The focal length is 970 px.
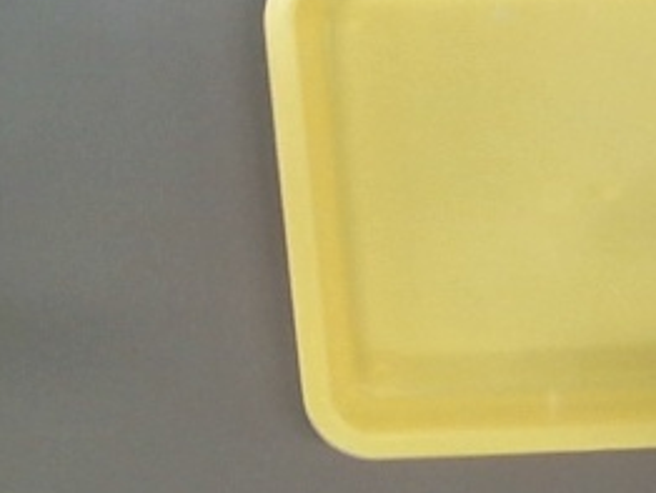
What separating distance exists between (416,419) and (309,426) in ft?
0.215

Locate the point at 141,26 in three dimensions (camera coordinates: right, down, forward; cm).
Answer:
(-9.3, -11.2, 51.2)

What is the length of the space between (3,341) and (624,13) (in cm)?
37.9

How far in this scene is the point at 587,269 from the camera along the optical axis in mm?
501

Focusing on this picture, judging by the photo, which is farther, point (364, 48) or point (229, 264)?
point (229, 264)

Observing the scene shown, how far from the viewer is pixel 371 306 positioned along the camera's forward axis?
1.731 feet

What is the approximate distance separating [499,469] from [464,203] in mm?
154

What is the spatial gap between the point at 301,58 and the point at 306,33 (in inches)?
0.50

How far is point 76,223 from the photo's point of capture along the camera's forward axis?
54.7 centimetres

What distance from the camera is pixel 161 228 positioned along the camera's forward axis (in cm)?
53.9

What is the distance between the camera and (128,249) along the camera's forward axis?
54.6 centimetres

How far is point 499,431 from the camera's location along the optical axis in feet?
1.654

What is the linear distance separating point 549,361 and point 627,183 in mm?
106

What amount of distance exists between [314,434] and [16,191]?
20.6 centimetres

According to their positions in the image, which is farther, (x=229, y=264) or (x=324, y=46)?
(x=229, y=264)

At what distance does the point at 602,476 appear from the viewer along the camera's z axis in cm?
53.1

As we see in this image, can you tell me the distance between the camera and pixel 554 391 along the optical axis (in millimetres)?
521

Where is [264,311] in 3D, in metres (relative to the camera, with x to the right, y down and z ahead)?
(-0.032, 0.035, 0.541)

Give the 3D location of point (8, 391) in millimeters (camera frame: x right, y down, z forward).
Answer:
(-174, 80, 581)

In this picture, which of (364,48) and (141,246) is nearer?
(364,48)

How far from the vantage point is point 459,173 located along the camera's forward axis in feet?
1.639
